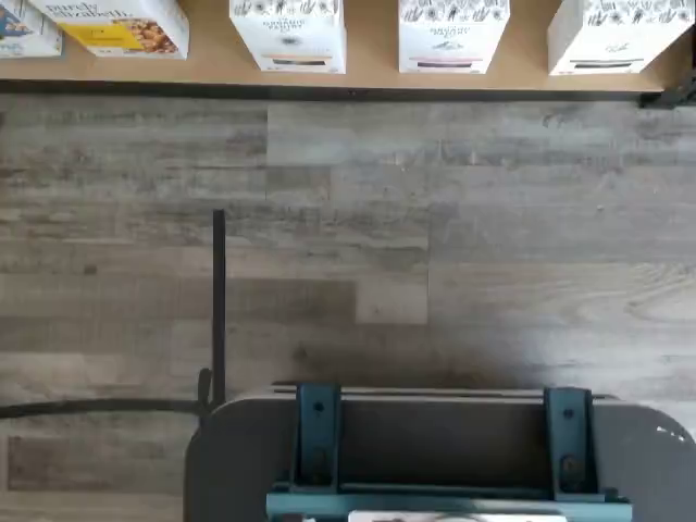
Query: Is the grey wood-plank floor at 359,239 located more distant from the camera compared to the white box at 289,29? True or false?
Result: True
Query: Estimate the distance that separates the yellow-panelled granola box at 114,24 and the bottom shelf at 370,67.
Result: Just about 333 millimeters.
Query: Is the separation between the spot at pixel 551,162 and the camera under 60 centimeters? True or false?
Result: False
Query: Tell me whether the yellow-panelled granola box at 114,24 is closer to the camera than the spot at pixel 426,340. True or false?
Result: True
